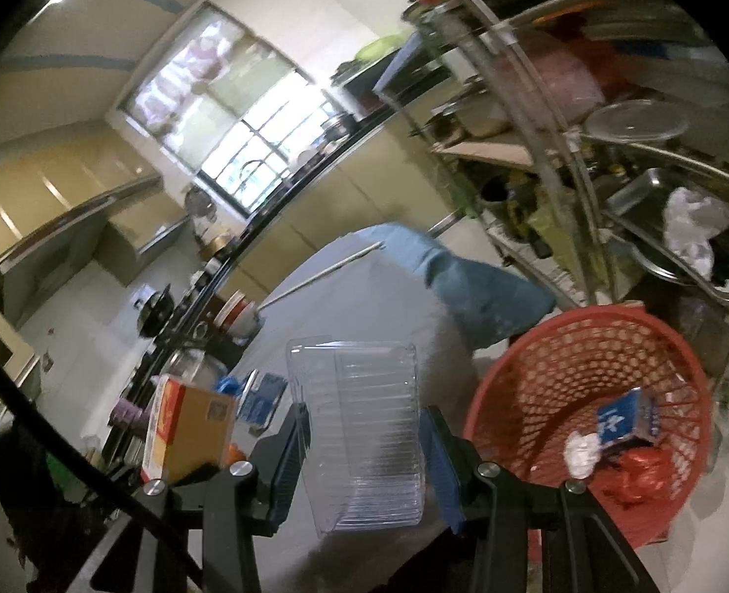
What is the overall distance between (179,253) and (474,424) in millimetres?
2565

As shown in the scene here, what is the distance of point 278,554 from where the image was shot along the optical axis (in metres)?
0.223

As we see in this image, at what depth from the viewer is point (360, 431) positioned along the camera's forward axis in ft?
0.365

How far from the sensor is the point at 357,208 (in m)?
1.659

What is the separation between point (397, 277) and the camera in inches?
16.64

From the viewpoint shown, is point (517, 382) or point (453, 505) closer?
point (453, 505)

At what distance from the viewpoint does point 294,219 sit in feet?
5.483

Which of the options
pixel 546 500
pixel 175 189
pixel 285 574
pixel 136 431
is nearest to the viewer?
pixel 546 500

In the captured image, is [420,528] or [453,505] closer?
[453,505]

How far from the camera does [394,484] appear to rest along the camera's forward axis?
4.49 inches

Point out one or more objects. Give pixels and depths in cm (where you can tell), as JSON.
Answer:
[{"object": "blue packet", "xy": [624, 419]}, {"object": "clear plastic container", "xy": [364, 427]}, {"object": "white wad", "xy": [583, 451], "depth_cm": 23.2}]

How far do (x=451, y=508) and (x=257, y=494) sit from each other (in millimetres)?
53

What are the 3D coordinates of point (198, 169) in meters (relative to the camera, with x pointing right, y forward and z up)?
(-1.290, 1.992, 1.043)

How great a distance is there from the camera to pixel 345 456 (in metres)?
0.111

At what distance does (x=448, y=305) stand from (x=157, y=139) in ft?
8.561

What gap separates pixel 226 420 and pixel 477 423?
224 mm

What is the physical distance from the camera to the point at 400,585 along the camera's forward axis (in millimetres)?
192

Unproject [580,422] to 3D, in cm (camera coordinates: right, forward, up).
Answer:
(26.9, 28.0, -14.5)
